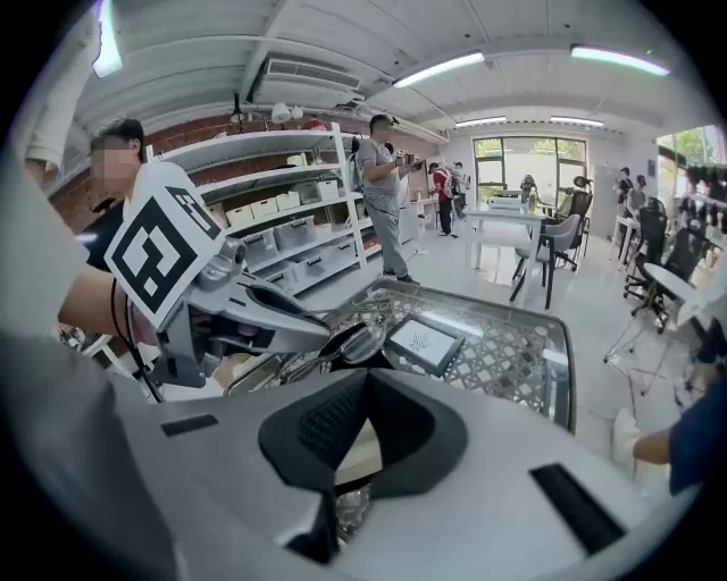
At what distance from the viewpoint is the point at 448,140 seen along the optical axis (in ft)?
13.604

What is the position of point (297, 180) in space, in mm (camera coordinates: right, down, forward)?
(-1040, -1475, 2074)

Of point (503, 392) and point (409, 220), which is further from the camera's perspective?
point (409, 220)

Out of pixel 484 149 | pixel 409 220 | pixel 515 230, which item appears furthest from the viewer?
pixel 484 149

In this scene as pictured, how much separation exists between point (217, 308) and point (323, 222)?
8.972 ft

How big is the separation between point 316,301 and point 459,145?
20.463 feet

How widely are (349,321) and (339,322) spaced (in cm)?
3.2

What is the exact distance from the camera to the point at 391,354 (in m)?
0.369

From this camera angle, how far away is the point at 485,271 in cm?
185.9

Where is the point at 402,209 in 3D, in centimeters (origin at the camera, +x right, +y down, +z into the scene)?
(60.3, -143.8, 303.3)

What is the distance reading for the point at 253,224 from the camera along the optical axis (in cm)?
141.4

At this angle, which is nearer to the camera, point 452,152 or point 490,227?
point 490,227

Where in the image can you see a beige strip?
(350, 448)

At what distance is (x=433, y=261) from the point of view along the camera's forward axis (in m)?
2.384

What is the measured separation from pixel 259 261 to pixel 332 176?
1787 millimetres

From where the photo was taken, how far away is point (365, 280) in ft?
7.164

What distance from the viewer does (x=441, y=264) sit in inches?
88.22

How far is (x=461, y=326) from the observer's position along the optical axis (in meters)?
0.394

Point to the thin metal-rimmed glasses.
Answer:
(354,340)
